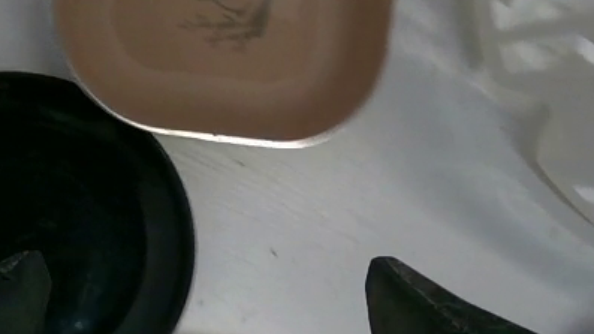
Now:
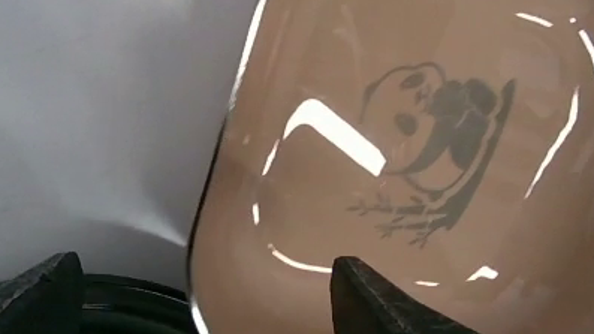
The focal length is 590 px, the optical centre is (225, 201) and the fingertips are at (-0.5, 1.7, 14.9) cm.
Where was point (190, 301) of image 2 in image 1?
[73, 77]
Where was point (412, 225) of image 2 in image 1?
[230, 36]
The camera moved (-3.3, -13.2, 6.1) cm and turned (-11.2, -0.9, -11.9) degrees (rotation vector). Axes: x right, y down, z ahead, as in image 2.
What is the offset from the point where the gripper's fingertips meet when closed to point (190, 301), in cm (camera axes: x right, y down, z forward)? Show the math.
In image 1: (73, 77)
Lens distortion: small
Corrected for the turn = (73, 77) rotated by (11.2, 0.9, 11.9) degrees = (116, -79)
Parallax in y = -79 - 301 = -380 px
Pixels from centre = -79 - 201 = -280 px
Depth = (focal length · move down - pixels from centre · move ahead) / parallax = (590 · (-13.2) - (-280) · 6.1) / (-380) = (-7788 - (-1708)) / (-380) = -6080 / (-380) = 16.0 cm
Right of the camera = (x - centre x) · depth / focal length = (190 - 225) · 16.0 / 590 = -0.9 cm
Down from the camera = (y - centre y) · depth / focal length = (301 - 201) · 16.0 / 590 = 2.7 cm
From the fingertips = (right, down, depth) - fingertips = (-0.9, 2.7, 16.0) - (-0.5, 1.7, 14.9) = (-0.4, 1.0, 1.1) cm
Between the fingers? maybe
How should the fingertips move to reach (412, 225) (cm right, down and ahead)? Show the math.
In image 1: (230, 36)
Lens distortion: small
Corrected for the turn = (230, 36) rotated by (11.2, 0.9, 11.9) degrees = (289, -91)
Parallax in y = -91 - 225 = -316 px
Pixels from centre = -91 - 201 = -292 px
Depth = (focal length · move down - pixels from centre · move ahead) / parallax = (590 · (-13.2) - (-292) · 6.1) / (-316) = (-7788 - (-1781.2)) / (-316) = -6006.8 / (-316) = 19.0 cm
Right of the camera = (x - centre x) · depth / focal length = (412 - 225) · 19.0 / 590 = 6.0 cm
Down from the camera = (y - centre y) · depth / focal length = (225 - 201) · 19.0 / 590 = 0.8 cm
From the fingertips = (right, down, depth) - fingertips = (6.0, 0.8, 19.0) - (-0.5, 1.7, 14.9) = (6.5, -0.9, 4.1) cm
Between the fingers? no
